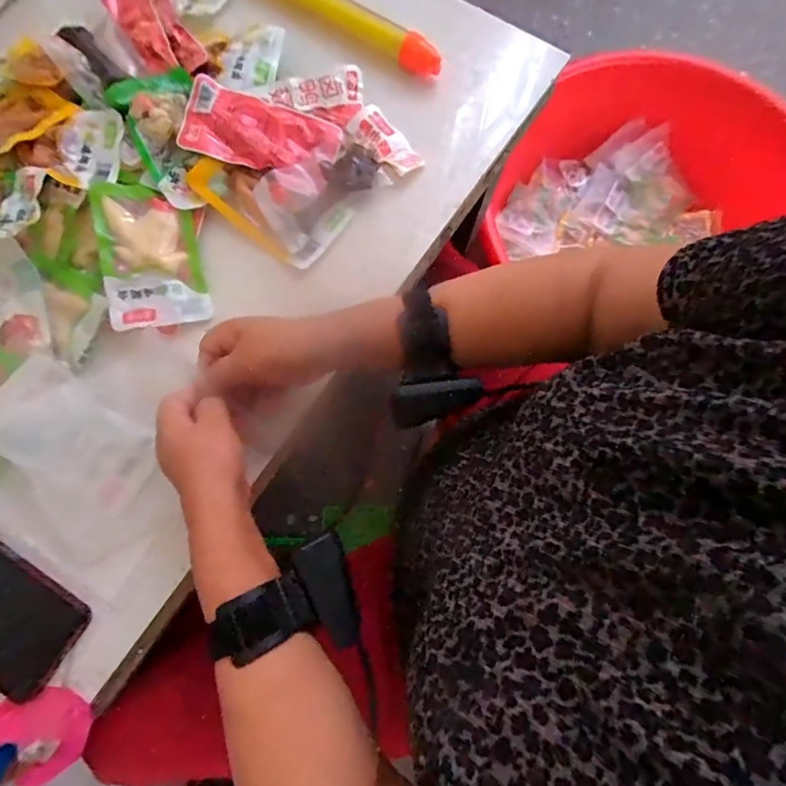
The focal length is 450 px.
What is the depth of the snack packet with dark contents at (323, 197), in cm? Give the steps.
Opposite edges: (266, 224), (379, 163)
Actual span: about 12.3 cm
Apparent span = sqrt((379 - 266)^2 + (224 - 163)^2) = 128 px
Depth = focal length * actual span / apparent span = 450 * 12.3 / 128 = 43.2 cm
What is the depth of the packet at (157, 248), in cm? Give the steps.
Opposite edges: (139, 185), (163, 327)
Actual span: about 13.1 cm
Apparent span = sqrt((163 - 139)^2 + (327 - 185)^2) = 144 px
Depth = focal length * actual span / apparent span = 450 * 13.1 / 144 = 40.9 cm
